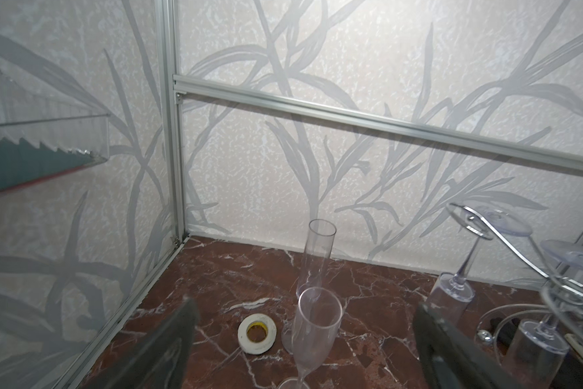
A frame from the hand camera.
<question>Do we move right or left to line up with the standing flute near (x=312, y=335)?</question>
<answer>right</answer>
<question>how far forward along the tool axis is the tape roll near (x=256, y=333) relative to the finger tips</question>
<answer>21 cm</answer>
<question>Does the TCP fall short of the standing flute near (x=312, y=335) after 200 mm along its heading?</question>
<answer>no</answer>
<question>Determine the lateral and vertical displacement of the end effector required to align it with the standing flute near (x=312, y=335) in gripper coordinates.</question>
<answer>1 cm right / 16 cm down</answer>
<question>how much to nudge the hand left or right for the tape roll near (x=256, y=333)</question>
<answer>9 cm left</answer>
